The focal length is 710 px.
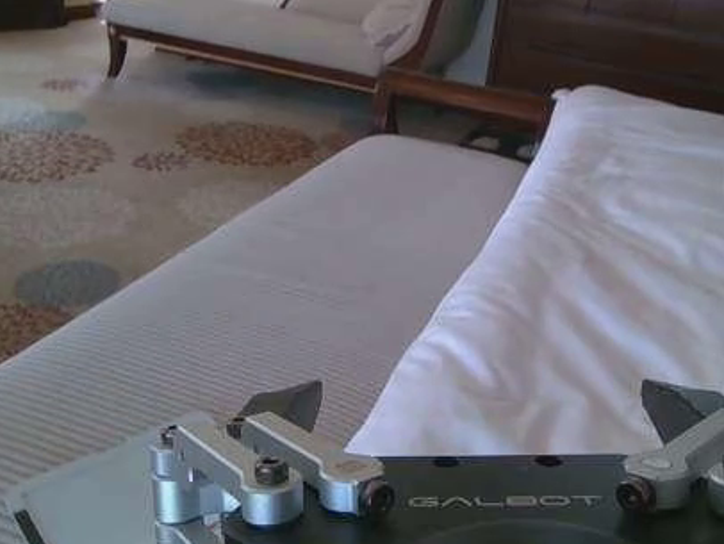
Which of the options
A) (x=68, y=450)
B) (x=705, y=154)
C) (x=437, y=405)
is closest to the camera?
(x=437, y=405)

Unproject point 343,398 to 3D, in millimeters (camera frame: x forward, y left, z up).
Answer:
(827, 20, -145)

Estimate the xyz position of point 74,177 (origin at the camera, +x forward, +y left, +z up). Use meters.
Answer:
(2.482, 0.966, 0.324)

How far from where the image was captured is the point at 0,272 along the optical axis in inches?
74.93

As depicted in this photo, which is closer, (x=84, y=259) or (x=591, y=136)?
(x=591, y=136)

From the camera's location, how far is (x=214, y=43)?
134.31 inches

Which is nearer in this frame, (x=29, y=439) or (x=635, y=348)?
(x=635, y=348)

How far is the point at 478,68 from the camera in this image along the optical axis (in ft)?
11.363

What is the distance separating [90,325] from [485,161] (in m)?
1.004

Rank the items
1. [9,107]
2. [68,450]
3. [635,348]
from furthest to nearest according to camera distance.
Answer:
[9,107] → [68,450] → [635,348]

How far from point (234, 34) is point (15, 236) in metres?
1.679

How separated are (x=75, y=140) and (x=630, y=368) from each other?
2623 mm

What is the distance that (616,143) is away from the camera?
1.250 metres

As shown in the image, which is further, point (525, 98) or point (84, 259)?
point (84, 259)

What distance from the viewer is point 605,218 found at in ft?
3.119

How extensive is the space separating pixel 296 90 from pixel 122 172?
1469 millimetres

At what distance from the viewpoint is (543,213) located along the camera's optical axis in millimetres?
932

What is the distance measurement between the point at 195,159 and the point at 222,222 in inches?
22.21

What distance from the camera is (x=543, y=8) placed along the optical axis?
2.913 metres

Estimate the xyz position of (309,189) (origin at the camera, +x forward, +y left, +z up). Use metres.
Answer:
(1.393, 0.100, 0.162)

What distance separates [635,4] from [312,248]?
2.277m

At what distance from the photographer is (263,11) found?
11.727 ft

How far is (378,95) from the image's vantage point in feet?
5.926
